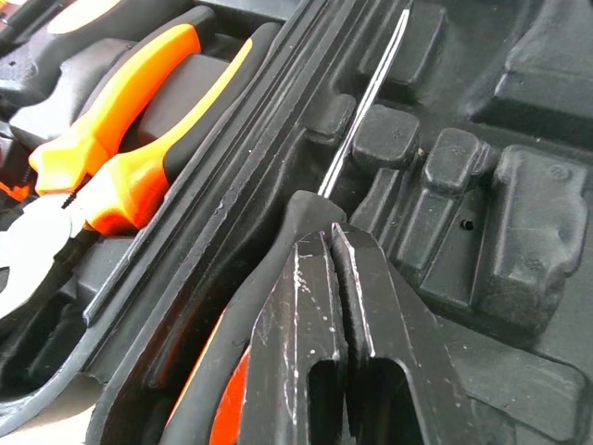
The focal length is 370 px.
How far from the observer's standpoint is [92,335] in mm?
90

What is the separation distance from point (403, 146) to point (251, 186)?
0.157 feet

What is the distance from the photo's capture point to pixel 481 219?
0.106 metres

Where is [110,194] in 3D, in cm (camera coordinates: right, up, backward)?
(-5.5, 0.9, -10.7)

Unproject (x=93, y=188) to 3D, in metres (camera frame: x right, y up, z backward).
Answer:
(-0.062, 0.011, -0.110)

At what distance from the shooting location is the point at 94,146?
12.1 cm

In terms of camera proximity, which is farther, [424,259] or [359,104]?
[359,104]

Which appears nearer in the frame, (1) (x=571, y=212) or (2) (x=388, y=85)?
(1) (x=571, y=212)

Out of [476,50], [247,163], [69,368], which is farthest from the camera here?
[476,50]

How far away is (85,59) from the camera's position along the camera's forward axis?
146 millimetres

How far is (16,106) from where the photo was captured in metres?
0.145

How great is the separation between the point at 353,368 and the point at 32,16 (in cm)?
19.6

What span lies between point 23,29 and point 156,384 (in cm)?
16.6

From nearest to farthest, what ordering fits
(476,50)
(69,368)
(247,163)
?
(69,368), (247,163), (476,50)

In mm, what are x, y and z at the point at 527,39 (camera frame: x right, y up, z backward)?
(78, 62, -122)

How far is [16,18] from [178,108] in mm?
93

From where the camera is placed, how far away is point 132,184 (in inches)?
4.29

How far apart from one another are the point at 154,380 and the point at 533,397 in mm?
93

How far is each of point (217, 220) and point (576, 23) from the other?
13.3 centimetres

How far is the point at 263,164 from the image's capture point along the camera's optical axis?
4.30 inches

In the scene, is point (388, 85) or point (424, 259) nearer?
point (424, 259)

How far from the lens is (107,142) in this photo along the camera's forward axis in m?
0.125

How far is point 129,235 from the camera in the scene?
11.2 centimetres
